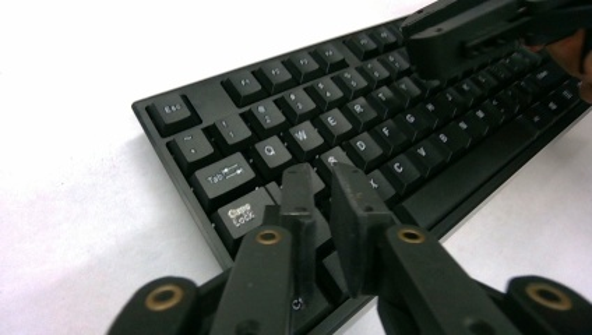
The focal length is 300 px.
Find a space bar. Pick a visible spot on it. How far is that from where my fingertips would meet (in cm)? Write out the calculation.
Where the fingertips would meet: pixel (321, 187), depth ≈ 11.4 cm
Space bar: pixel (422, 210), depth ≈ 14.1 cm
Ahead = object depth − fingertip depth = 14.1 − 11.4 = 2.7 cm
Right of the fingertips ≈ 4.9 cm
Down from the fingertips ≈ 1.2 cm
Total distance = √(ahead² + right² + down²) = √(2.7² + 4.9² + 1.2²) = 5.7 cm
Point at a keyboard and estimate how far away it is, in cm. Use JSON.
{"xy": [331, 103], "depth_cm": 15.9}
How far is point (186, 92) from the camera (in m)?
0.15
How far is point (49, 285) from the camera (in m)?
0.11
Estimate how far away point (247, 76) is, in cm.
15.5
